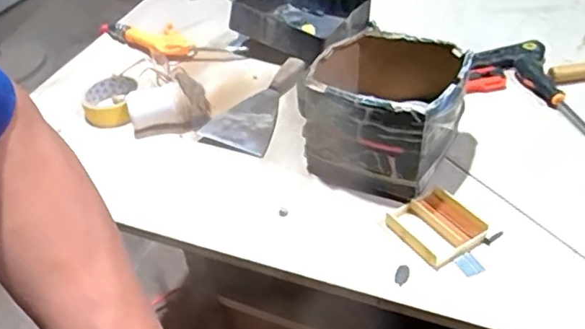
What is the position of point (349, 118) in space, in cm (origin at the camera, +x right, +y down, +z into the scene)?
(5.6, -4.7, 57.1)

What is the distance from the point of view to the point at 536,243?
0.558 meters

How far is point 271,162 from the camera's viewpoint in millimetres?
661

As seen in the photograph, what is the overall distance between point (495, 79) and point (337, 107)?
0.982 ft

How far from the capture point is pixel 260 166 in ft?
2.211

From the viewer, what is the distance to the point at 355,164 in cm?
60.1

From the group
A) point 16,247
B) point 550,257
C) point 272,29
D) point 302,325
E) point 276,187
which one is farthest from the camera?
point 302,325

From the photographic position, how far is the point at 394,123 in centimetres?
54.4

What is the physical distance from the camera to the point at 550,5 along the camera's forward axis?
3.398ft

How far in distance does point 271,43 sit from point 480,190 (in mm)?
369

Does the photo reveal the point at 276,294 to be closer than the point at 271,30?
No

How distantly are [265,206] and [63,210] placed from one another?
1.223 feet

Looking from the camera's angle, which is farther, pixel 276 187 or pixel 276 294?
pixel 276 294

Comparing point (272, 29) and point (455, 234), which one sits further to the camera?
point (272, 29)

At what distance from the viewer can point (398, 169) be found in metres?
0.577

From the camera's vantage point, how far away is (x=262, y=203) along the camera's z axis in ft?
2.262

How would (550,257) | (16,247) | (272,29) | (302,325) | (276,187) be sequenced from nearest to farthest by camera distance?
(16,247), (550,257), (276,187), (272,29), (302,325)

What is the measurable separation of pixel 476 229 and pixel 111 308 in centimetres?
36.9

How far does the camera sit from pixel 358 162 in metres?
0.597

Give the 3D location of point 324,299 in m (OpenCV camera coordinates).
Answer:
(0.047, 0.208, 0.857)

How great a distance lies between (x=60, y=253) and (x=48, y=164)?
0.186ft

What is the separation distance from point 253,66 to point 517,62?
14.53 inches

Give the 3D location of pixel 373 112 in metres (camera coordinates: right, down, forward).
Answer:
(0.077, -0.050, 0.550)
